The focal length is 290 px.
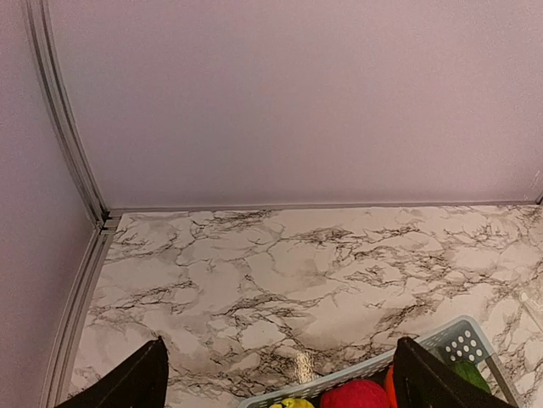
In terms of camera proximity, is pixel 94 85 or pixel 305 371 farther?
pixel 94 85

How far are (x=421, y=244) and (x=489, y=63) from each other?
1.216 feet

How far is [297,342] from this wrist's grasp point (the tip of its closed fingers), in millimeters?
285

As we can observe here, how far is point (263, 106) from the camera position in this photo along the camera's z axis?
1.414ft

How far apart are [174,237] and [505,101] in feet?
2.300

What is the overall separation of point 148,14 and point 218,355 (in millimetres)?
477

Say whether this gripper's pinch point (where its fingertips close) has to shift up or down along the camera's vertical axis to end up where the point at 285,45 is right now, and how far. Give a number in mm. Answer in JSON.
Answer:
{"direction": "up", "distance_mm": 289}

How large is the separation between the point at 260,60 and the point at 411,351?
1.333 feet

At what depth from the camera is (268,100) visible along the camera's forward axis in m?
0.426

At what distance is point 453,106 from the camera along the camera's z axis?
17.36 inches

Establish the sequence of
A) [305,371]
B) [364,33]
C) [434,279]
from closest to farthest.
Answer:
1. [305,371]
2. [364,33]
3. [434,279]

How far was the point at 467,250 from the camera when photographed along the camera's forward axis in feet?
1.551

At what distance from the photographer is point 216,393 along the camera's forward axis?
0.959ft

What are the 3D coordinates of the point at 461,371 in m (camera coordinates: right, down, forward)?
(0.215, 0.188, 0.250)

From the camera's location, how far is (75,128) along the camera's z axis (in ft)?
1.361

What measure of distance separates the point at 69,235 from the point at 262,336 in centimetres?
39.1

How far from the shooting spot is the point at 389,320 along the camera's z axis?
373 millimetres

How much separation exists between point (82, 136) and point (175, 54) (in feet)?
0.767

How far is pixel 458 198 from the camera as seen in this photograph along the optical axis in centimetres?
59.0

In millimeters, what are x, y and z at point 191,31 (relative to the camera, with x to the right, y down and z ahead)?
(-121, -253, 340)

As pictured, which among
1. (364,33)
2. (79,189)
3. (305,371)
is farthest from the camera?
(79,189)

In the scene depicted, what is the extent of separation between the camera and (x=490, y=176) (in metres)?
0.557

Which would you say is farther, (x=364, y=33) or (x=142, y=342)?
(x=364, y=33)

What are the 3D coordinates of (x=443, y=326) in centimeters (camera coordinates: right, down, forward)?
(19.4, 13.6, 27.6)

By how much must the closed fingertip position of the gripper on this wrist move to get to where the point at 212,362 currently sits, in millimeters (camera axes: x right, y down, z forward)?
(-83, 141, 230)

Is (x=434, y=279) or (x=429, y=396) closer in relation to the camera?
(x=429, y=396)

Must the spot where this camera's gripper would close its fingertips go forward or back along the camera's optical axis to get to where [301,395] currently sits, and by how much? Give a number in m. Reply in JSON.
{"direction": "forward", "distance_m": 0.153}
